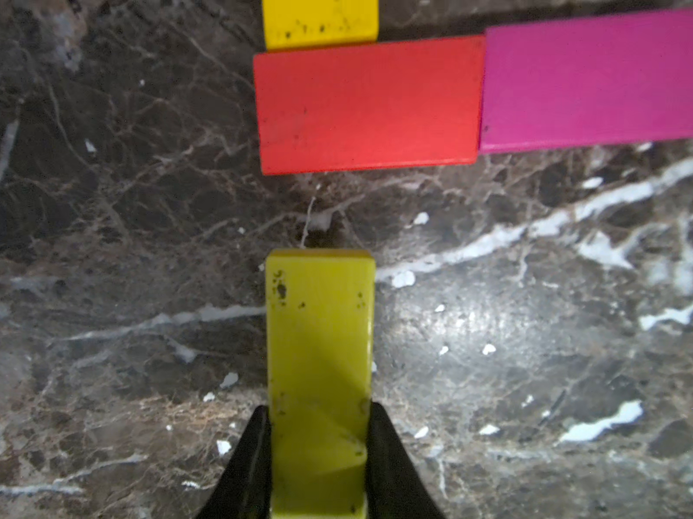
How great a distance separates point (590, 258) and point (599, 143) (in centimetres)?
4.0

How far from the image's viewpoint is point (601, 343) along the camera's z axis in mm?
119

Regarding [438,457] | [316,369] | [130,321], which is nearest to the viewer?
[316,369]

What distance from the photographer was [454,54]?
7.7 centimetres

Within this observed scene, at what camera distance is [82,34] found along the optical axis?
0.080 m

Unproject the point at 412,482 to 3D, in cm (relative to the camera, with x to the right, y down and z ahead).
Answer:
(1.4, 4.5, 6.6)

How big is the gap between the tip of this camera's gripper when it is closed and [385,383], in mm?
34

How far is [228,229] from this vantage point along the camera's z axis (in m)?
0.098

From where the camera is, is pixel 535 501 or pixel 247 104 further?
pixel 535 501

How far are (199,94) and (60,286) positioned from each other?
3.36 inches

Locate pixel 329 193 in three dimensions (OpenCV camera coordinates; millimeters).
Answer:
(-6, -21, 97)

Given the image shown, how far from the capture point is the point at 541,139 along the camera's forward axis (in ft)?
0.278

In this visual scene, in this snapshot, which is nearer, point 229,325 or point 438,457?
point 229,325

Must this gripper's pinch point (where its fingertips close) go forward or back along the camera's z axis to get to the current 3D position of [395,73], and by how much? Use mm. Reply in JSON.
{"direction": "back", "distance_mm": 19}

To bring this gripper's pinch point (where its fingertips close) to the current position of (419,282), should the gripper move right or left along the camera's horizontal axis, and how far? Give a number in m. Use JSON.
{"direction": "right", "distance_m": 0.037}

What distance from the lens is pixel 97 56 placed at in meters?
0.081

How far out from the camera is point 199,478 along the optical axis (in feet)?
0.400

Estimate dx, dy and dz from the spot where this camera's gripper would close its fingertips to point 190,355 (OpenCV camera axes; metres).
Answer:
(-0.050, -0.013, 0.012)

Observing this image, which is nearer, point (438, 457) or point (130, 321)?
point (130, 321)

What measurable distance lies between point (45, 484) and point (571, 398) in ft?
0.738

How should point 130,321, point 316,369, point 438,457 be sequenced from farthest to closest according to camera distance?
point 438,457, point 130,321, point 316,369

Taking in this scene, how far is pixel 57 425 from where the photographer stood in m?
0.111

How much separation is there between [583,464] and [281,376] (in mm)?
133

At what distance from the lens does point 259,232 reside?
0.324 feet

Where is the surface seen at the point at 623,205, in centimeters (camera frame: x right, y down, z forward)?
(8.9, -1.7, 10.7)

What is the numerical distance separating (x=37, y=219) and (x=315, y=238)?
0.100 m

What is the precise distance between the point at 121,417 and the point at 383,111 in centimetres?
14.7
